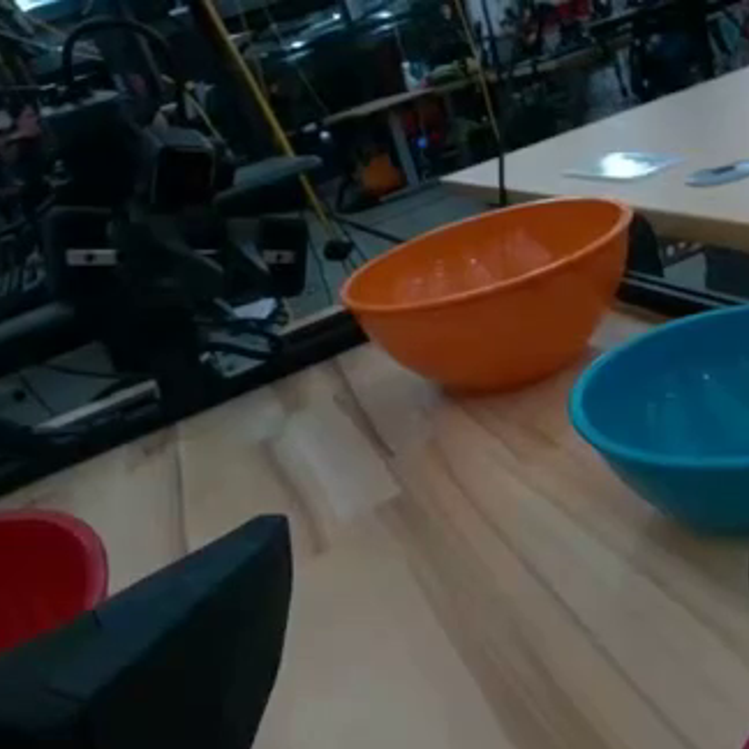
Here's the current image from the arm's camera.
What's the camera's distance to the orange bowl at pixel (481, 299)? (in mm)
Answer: 471
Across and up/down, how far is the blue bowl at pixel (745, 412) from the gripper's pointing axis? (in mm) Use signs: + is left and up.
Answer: (-138, -73)
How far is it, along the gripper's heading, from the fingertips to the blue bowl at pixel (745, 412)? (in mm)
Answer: 256
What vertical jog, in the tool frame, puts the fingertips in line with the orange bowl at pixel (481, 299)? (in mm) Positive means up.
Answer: -39
